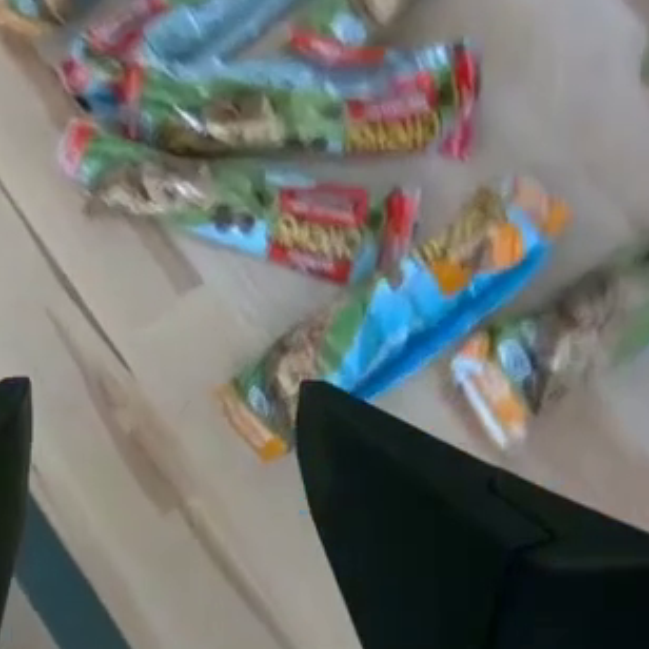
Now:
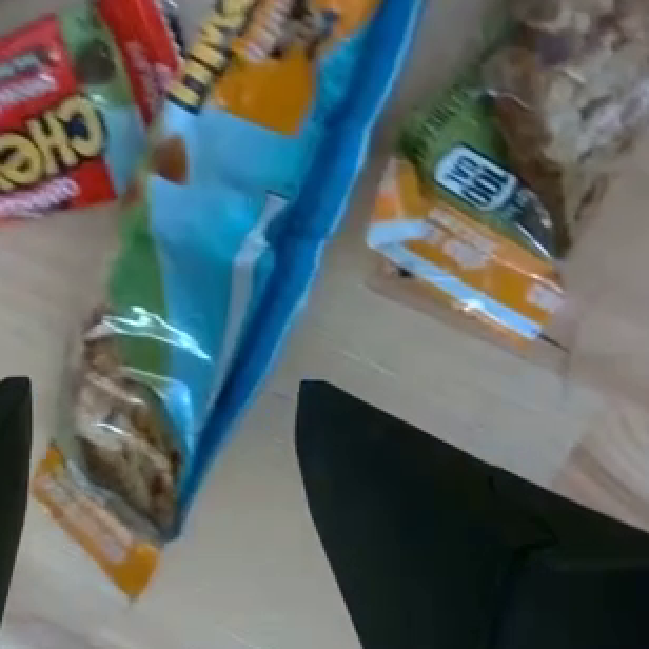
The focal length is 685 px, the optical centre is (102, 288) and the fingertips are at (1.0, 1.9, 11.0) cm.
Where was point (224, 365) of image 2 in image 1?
[358, 383]
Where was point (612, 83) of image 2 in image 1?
[589, 349]
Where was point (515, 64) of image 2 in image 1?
[554, 321]
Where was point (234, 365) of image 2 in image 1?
[359, 387]
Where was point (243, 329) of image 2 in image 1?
[370, 374]
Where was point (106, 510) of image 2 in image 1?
[260, 422]
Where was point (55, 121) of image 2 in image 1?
[343, 234]
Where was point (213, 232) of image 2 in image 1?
[388, 320]
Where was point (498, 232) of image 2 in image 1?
[511, 387]
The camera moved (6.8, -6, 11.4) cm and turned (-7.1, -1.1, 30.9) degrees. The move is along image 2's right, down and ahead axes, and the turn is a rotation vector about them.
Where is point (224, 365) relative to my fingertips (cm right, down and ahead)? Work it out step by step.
In image 1: (358, 383)
Lens distortion: small
Corrected for the turn = (358, 383) rotated by (7.1, 1.1, -30.9) degrees = (363, 152)
Parallax in y = 152 - 365 = -213 px
Pixels from centre = 152 - 288 = -136 px
Depth = (focal length * move down - pixels from centre * move ahead) / parallax = (685 * (-6) - (-136) * 11.4) / (-213) = (-4110 - (-1550.4)) / (-213) = -2559.6 / (-213) = 12.0 cm
Right of the camera = (x - centre x) * depth / focal length = (224 - 102) * 12.0 / 685 = 2.1 cm
Down from the camera = (y - centre y) * depth / focal length = (365 - 288) * 12.0 / 685 = 1.3 cm
Offset = (right, down, depth) - fingertips = (2.1, 1.3, 12.0) - (1.0, 1.9, 11.0) = (1.1, -0.6, 1.0) cm
Between the fingers? maybe
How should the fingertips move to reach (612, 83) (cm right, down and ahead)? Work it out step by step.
In image 1: (589, 349)
Lens distortion: small
Corrected for the turn = (589, 349) rotated by (7.1, 1.1, -30.9) degrees = (557, -3)
Parallax in y = -3 - 83 = -86 px
Pixels from centre = -3 - 288 = -291 px
Depth = (focal length * move down - pixels from centre * move ahead) / parallax = (685 * (-6) - (-291) * 11.4) / (-86) = (-4110 - (-3317.4)) / (-86) = -792.6 / (-86) = 9.2 cm
Right of the camera = (x - centre x) * depth / focal length = (612 - 102) * 9.2 / 685 = 6.8 cm
Down from the camera = (y - centre y) * depth / focal length = (83 - 288) * 9.2 / 685 = -2.8 cm
Offset = (right, down, depth) - fingertips = (6.8, -2.8, 9.2) - (1.0, 1.9, 11.0) = (5.8, -4.7, -1.8) cm
Between the fingers? no
